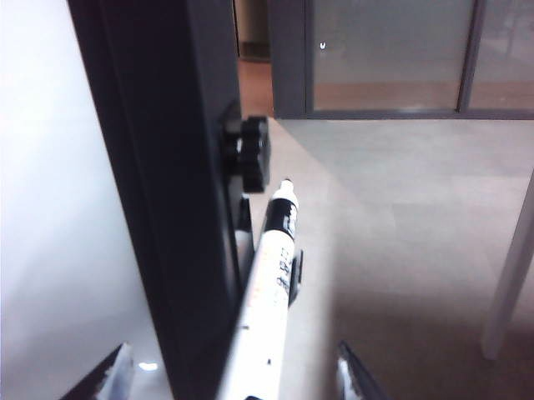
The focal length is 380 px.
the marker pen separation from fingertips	0.4 inches
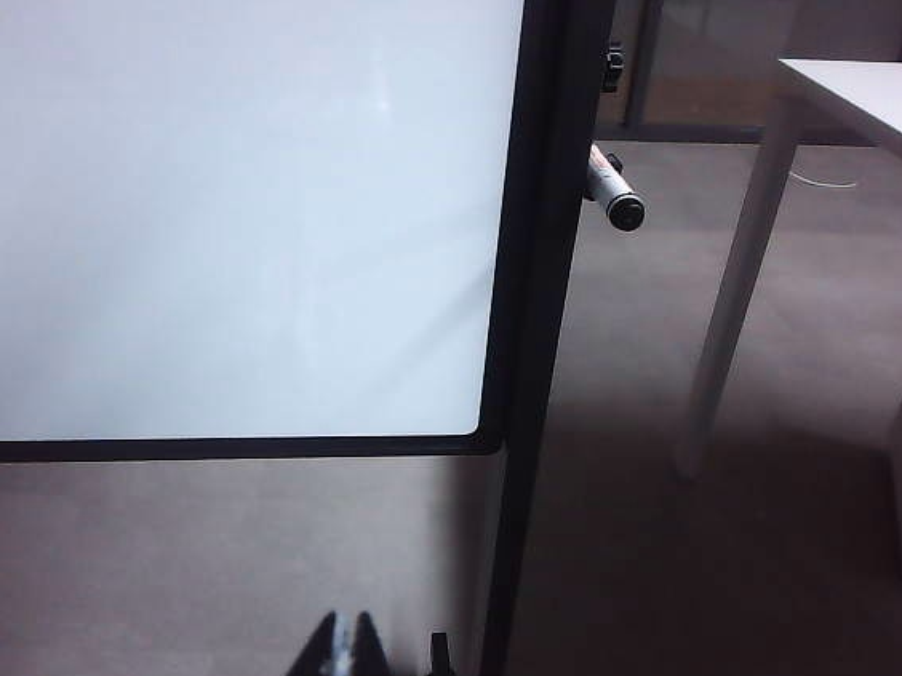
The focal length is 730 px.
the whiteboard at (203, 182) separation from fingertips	11.9 inches
